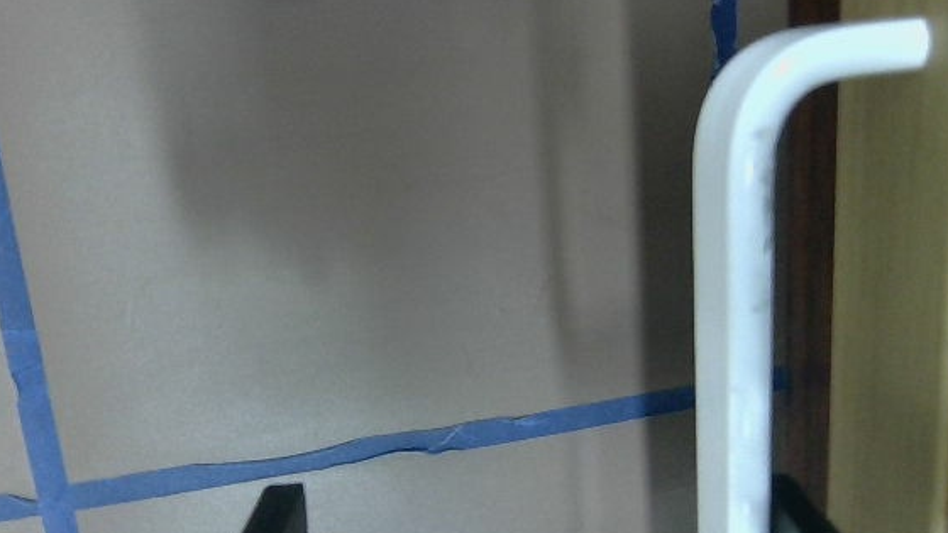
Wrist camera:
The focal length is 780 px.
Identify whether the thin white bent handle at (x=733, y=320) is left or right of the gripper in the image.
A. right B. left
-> A
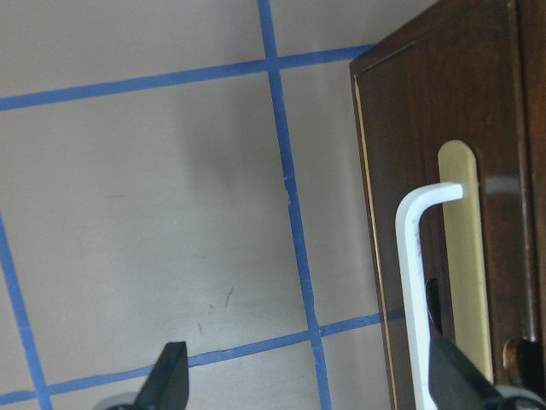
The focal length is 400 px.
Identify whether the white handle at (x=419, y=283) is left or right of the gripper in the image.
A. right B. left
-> A
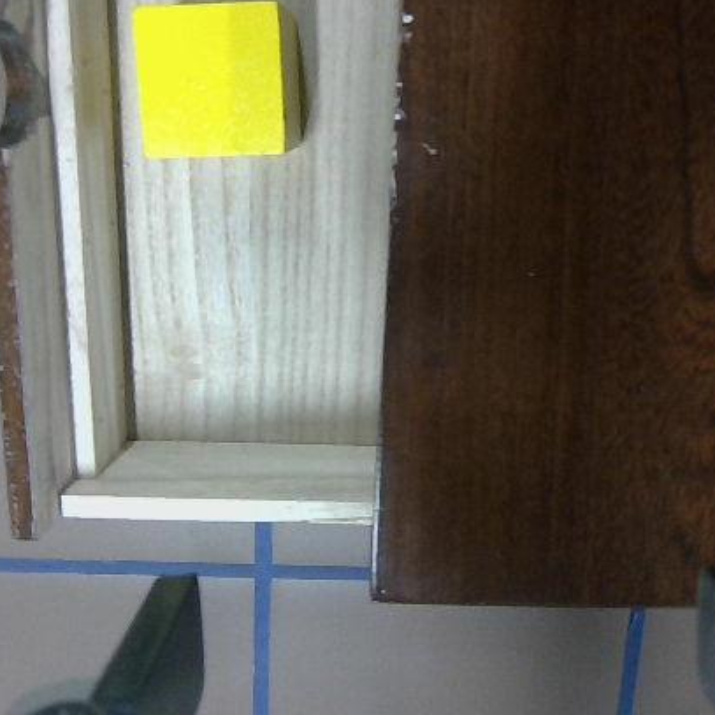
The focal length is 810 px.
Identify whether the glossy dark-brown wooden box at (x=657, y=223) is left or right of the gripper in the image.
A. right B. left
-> A
